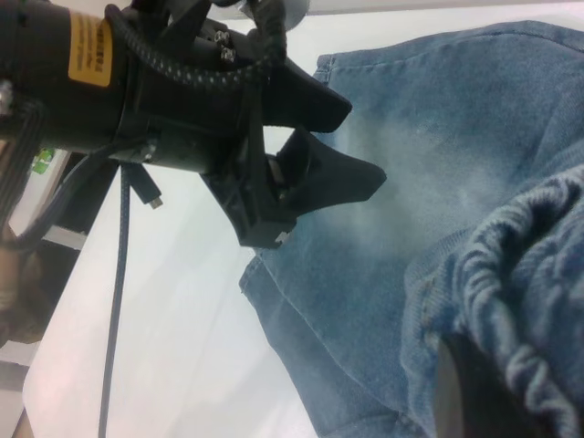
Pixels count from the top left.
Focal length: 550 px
Comparing point (141,326) with point (218,123), the nearer to the camera is point (218,123).
As for point (57,291) and point (121,415), the farther away is point (57,291).
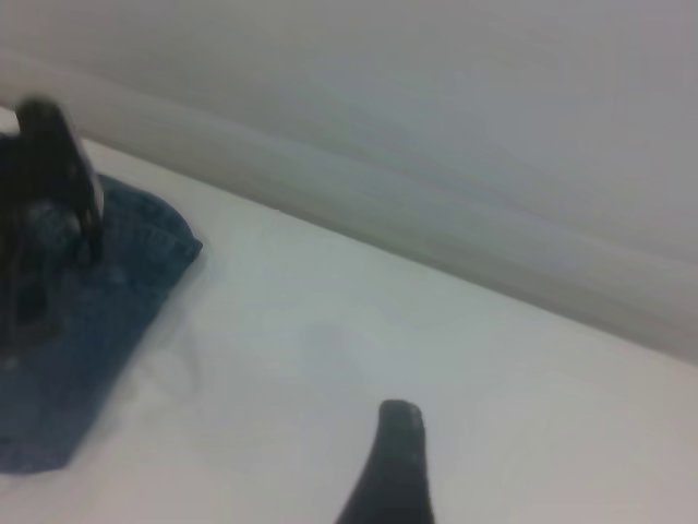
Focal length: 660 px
Comparing point (545,203) with point (444,69), the nearer to the camera is point (444,69).
